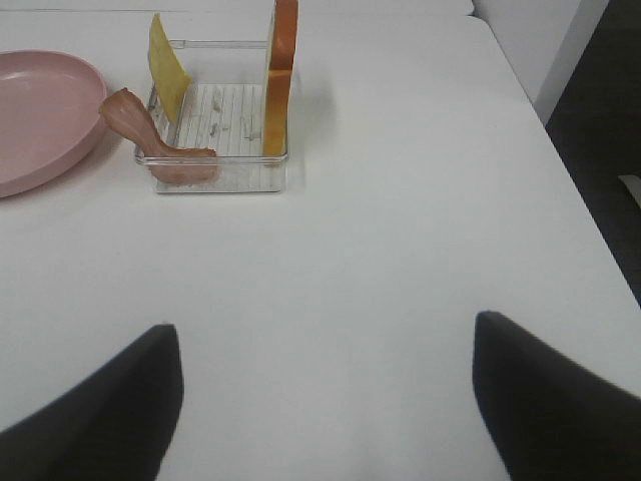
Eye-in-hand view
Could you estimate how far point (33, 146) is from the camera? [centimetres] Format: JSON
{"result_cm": 49.2}
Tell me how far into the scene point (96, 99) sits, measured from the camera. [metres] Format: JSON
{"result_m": 0.523}
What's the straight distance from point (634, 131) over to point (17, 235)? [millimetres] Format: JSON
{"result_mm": 1846}
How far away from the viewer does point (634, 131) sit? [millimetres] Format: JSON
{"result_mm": 1692}
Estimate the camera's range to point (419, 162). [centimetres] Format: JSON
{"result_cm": 50.3}
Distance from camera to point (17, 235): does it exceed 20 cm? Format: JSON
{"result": true}
